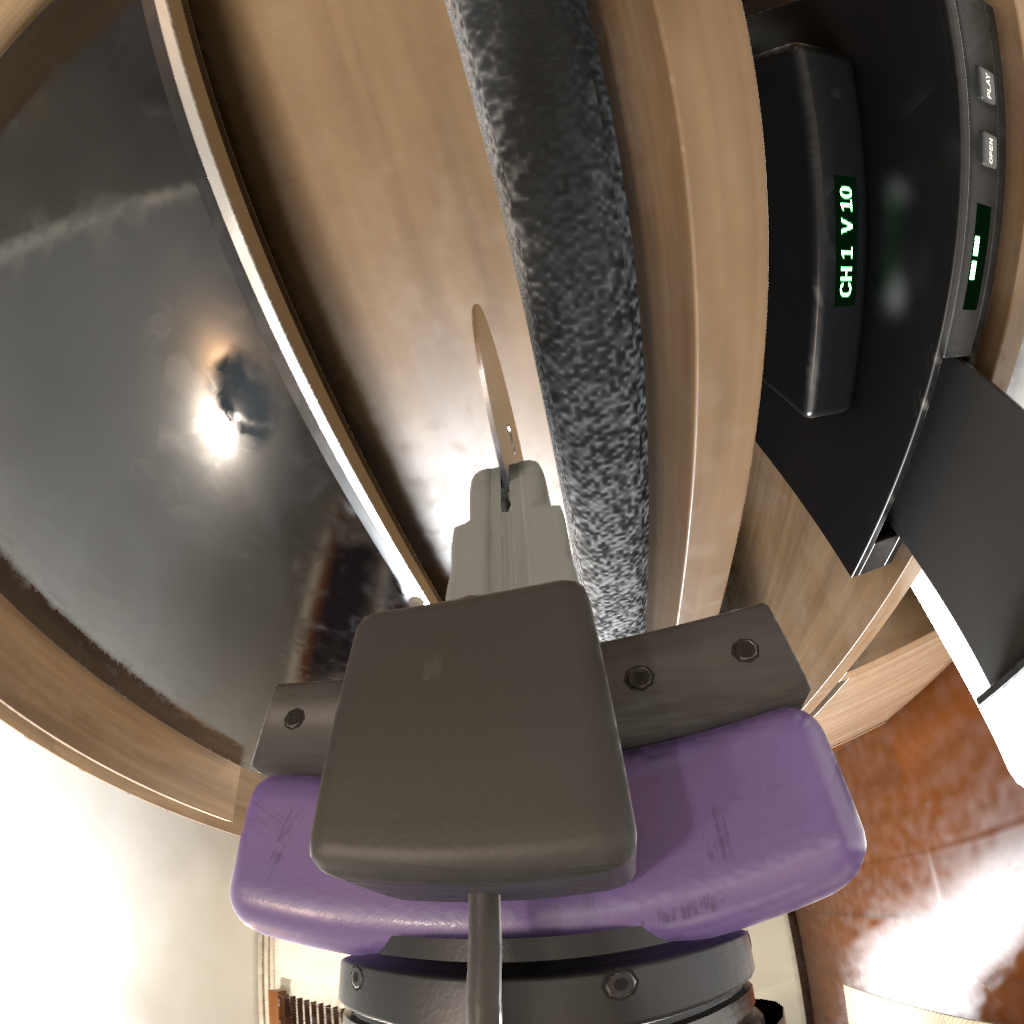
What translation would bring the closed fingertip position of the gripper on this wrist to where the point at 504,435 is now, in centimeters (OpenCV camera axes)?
(-0.3, -2.3, 0.4)

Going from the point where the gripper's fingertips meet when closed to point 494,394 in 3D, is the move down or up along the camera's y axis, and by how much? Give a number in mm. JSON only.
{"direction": "up", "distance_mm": 37}

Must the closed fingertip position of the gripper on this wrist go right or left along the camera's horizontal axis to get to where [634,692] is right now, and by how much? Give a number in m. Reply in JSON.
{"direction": "right", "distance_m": 0.018}

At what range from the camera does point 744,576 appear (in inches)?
24.80

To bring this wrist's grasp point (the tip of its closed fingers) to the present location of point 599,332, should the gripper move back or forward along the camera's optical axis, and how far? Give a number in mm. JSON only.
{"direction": "forward", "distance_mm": 27}

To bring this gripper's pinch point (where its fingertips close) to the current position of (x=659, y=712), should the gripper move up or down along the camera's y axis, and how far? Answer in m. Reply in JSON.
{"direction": "down", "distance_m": 0.034}

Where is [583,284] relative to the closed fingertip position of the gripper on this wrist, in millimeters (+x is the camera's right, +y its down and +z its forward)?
(29, -89, 11)

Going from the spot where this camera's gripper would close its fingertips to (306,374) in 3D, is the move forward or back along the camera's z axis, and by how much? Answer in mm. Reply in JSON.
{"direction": "forward", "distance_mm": 112}

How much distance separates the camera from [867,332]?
209 mm

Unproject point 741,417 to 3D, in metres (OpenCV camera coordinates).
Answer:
(0.091, -0.038, 0.163)

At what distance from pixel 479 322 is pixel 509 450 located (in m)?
0.050

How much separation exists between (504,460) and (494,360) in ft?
0.236

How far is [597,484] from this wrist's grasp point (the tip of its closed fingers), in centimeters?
9.8

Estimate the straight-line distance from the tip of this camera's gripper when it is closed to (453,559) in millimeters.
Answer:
49

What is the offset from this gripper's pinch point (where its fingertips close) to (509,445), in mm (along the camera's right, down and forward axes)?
(-2, -21, 17)

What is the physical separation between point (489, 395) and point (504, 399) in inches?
2.64

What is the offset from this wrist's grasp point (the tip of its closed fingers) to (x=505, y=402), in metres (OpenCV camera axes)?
(-0.004, -0.046, 0.048)

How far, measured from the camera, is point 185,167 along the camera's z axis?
161 mm

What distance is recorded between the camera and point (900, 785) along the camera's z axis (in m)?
0.680

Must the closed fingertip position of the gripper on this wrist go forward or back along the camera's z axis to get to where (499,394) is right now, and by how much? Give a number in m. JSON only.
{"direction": "forward", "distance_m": 0.022}
